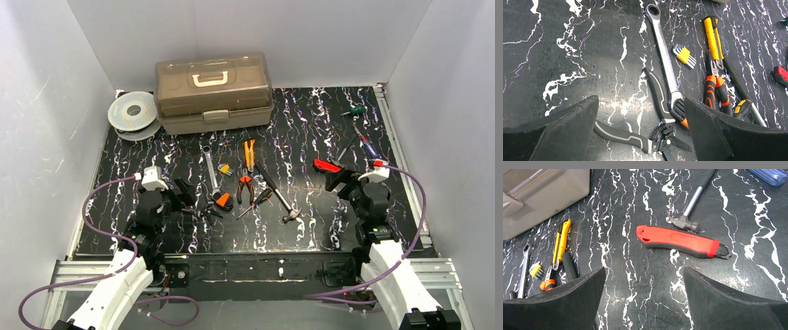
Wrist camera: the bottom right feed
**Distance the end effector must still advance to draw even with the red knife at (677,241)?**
7.8 cm ahead.

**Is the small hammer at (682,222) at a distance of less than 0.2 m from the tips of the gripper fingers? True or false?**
true

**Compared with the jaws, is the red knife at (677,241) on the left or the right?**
That's right.

